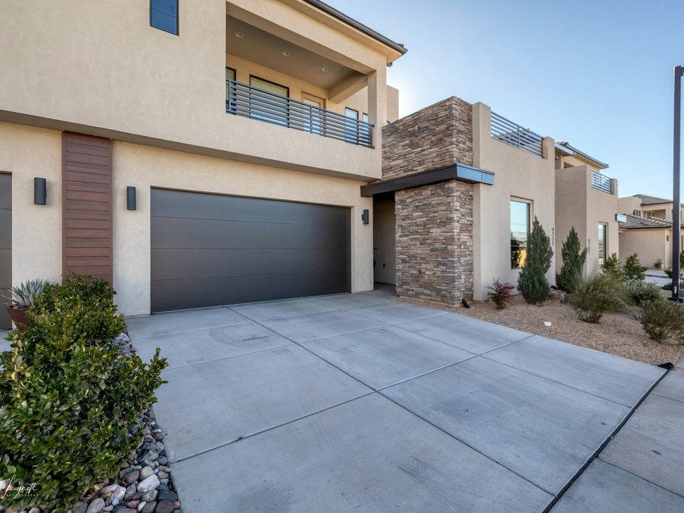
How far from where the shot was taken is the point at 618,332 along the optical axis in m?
5.84

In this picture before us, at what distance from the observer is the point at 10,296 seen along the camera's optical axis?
614 centimetres

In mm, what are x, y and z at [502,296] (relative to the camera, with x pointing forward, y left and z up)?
(7920, -4046, -999)

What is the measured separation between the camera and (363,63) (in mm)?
9795

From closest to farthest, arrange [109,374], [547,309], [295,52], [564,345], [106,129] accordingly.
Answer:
[109,374] < [564,345] < [106,129] < [547,309] < [295,52]

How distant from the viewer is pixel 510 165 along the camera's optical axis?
9.41 m

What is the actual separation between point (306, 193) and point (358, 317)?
4.30 metres

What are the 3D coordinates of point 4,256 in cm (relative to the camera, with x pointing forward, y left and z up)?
(616, 619, 0)

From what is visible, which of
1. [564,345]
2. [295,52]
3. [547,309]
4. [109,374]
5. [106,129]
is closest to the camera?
[109,374]

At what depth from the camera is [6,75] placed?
5604 millimetres

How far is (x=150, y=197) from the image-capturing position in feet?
24.6

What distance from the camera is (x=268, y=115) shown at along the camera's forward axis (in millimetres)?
8592

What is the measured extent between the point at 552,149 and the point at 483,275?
6.27 m

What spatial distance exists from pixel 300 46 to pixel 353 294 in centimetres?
750

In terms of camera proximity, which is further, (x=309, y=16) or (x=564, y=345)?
(x=309, y=16)

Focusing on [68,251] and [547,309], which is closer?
[68,251]

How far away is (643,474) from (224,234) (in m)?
8.38

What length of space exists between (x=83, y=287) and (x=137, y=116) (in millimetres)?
3503

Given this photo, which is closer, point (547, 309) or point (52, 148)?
point (52, 148)

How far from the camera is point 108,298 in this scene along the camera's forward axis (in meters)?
5.44

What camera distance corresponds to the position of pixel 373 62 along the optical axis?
10064 millimetres

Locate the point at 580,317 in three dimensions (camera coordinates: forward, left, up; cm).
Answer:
(672, -514, -131)

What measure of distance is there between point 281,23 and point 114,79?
4.21 meters
